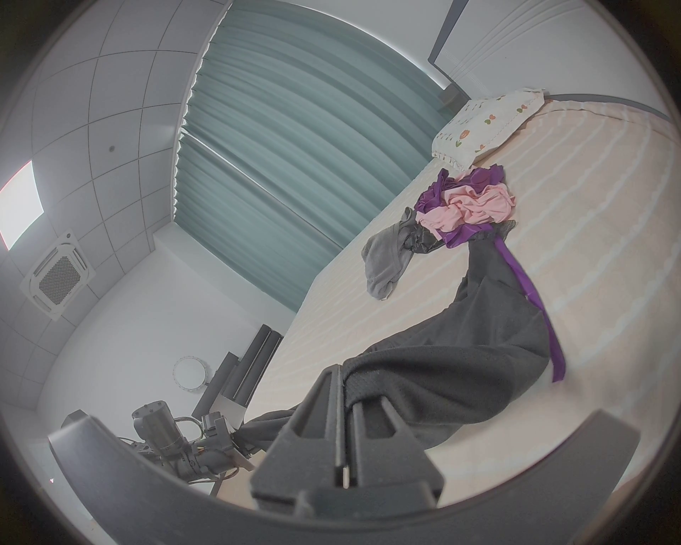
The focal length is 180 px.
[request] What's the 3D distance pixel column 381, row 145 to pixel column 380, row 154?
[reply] About 0.07 metres, straight-line.
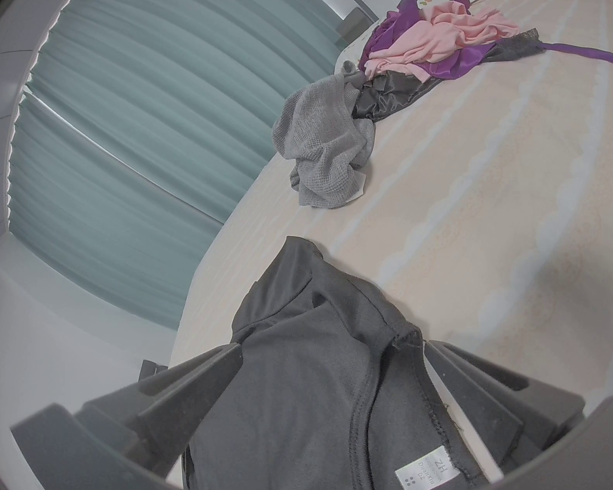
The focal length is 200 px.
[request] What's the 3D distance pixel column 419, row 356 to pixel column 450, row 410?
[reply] About 0.04 metres, straight-line.
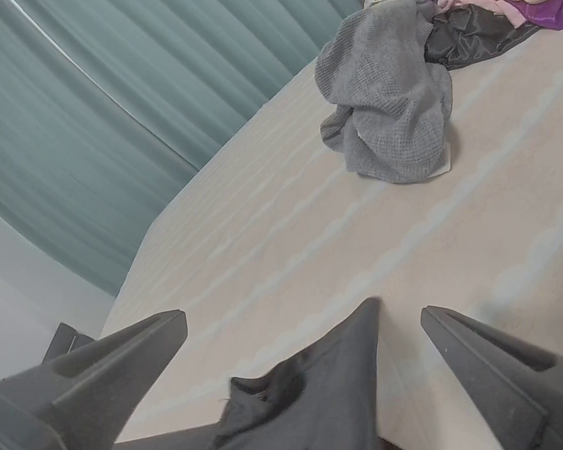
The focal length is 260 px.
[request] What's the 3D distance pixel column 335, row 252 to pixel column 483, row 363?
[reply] About 0.19 metres, straight-line.
